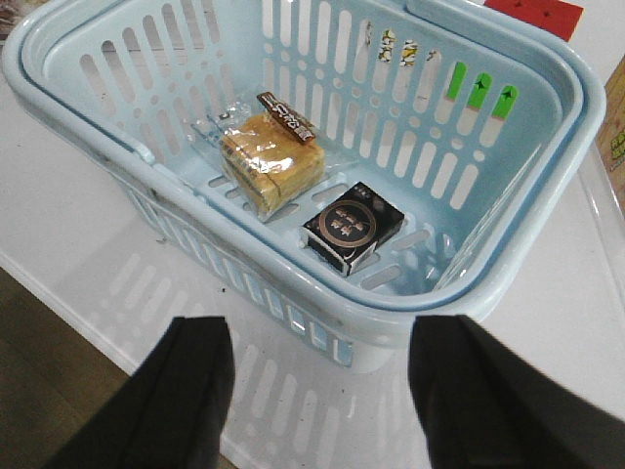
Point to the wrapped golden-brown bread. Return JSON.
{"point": [271, 161]}
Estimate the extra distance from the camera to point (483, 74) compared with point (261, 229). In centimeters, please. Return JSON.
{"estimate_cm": 10.6}
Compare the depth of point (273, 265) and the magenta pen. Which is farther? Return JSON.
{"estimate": null}
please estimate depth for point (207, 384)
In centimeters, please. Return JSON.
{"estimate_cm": 8.9}
